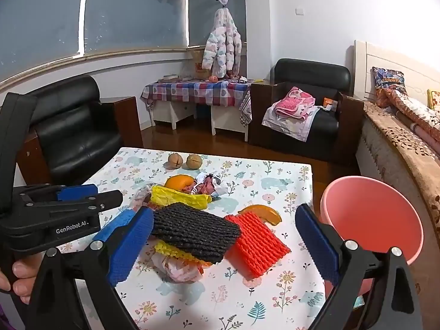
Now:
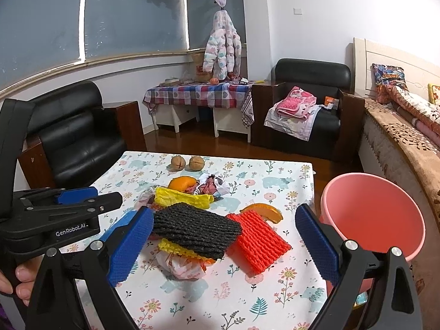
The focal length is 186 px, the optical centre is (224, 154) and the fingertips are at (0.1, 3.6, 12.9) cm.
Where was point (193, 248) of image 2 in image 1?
[191, 251]
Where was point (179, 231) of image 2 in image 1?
[177, 233]
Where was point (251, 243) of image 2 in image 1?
[250, 245]
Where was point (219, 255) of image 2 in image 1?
[218, 259]
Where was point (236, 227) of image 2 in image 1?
[235, 230]
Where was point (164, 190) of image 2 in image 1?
[160, 189]
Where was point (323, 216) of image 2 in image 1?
[322, 218]
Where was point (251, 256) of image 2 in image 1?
[250, 259]
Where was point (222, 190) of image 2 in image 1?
[220, 190]
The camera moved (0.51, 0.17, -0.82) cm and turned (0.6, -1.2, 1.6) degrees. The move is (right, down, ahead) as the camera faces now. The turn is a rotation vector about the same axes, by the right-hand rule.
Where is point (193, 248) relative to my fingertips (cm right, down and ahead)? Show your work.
Same point in image 1: (191, 251)
Lens distortion: too large to triangulate
Estimated depth ≈ 16.3 cm
Right of the camera ≈ -3.0 cm
Down from the camera ≈ 9.1 cm
Offset = (right, down, depth) - fingertips = (-3.0, 9.1, 16.3) - (0.1, 3.6, 12.9) = (-3.1, 5.5, 3.4) cm
Is that point where the fingertips would close? no
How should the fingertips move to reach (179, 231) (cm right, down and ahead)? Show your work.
Same point in image 1: (177, 233)
Lens distortion: small
Corrected for the turn = (177, 233) rotated by (-0.6, 1.2, -1.6) degrees = (183, 236)
Disparity in y = 236 - 231 = 5 px, too small to triangulate
Estimated depth ≈ 17.8 cm
Right of the camera ≈ -4.6 cm
Down from the camera ≈ 8.0 cm
Offset = (right, down, depth) - fingertips = (-4.6, 8.0, 17.8) - (0.1, 3.6, 12.9) = (-4.7, 4.4, 4.9) cm
Is that point where the fingertips would close? no
